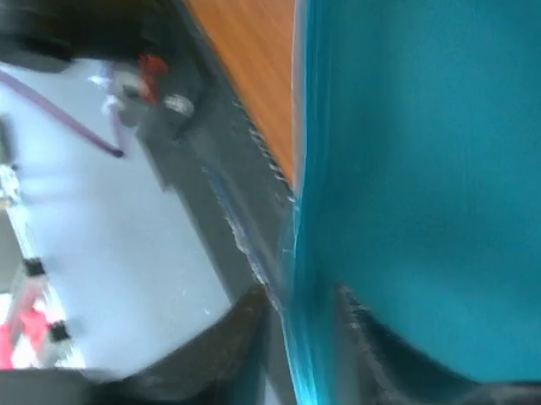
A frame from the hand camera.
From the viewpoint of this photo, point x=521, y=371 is 0.166 meters away.
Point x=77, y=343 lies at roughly 0.646 meters from the camera.
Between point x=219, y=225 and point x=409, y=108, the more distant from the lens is point x=219, y=225.
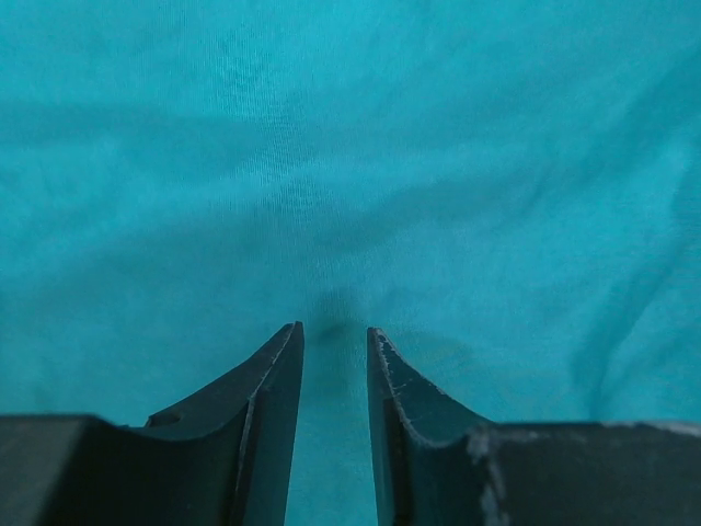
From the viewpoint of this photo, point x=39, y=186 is 0.153 meters away.
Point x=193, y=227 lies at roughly 0.161 meters from the camera.
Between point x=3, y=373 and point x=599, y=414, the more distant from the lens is point x=599, y=414.
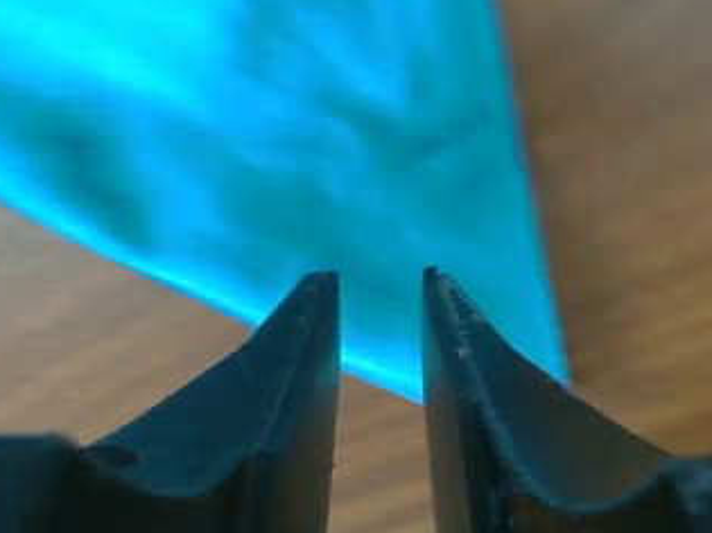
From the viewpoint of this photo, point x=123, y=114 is 0.164 meters away.
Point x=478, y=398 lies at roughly 0.093 meters from the camera.
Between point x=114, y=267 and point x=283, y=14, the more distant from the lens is point x=114, y=267.
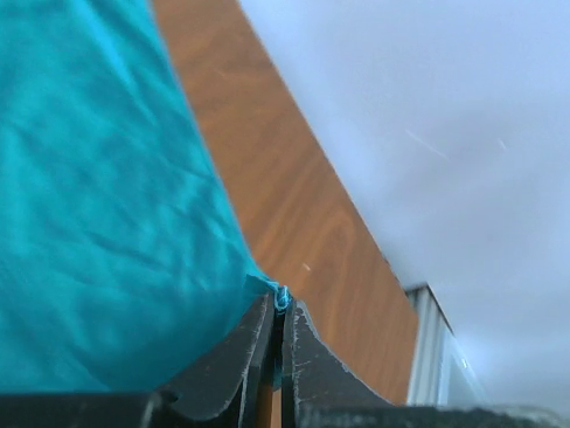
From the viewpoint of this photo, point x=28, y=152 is 0.235 meters away.
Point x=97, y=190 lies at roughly 0.261 meters from the camera.
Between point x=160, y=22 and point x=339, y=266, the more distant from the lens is point x=339, y=266.
